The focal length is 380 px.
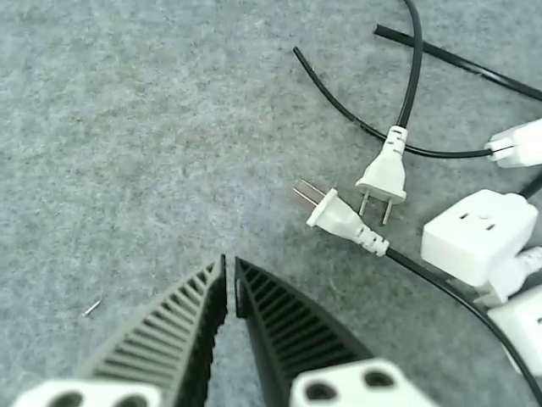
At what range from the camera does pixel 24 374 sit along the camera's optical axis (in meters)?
0.134

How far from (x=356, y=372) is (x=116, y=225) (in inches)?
4.38

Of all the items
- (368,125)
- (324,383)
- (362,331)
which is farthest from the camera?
(368,125)

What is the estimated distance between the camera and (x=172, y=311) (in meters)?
0.097

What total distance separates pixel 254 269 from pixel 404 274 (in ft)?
0.243

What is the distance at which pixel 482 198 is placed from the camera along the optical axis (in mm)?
146

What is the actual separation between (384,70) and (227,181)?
0.090 m

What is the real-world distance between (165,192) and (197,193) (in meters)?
0.013

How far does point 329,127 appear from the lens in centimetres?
17.1

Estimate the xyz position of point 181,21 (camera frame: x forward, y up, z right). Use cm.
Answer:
(17.9, 8.2, -3.8)

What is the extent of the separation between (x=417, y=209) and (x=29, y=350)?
0.159 meters

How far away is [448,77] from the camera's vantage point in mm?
179

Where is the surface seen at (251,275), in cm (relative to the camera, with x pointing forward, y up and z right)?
(11.6, -2.3, -0.4)

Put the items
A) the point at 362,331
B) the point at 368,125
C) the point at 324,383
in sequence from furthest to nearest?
the point at 368,125 > the point at 362,331 > the point at 324,383

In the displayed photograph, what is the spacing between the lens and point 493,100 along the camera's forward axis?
0.177 meters

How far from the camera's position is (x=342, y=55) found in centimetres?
18.0

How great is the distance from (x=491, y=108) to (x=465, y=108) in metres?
0.012

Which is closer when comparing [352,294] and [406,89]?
[352,294]

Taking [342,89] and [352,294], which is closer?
[352,294]

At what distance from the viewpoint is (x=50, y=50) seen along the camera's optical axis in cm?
17.1

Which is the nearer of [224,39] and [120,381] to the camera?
[120,381]

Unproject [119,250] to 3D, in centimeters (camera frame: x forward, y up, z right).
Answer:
(14.9, -2.0, -5.5)

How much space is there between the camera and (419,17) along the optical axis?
18.6 centimetres
